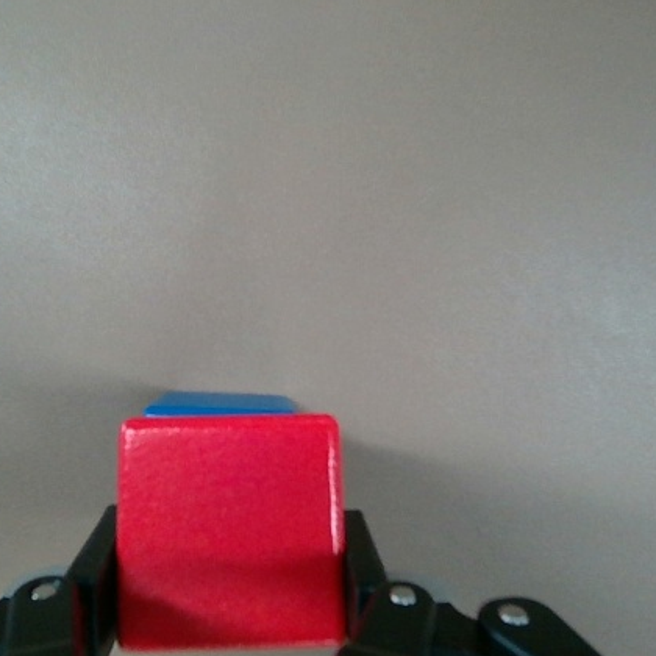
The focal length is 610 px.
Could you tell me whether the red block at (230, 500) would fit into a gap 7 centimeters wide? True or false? True.
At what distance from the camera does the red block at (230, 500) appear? Around 14.2 centimeters.
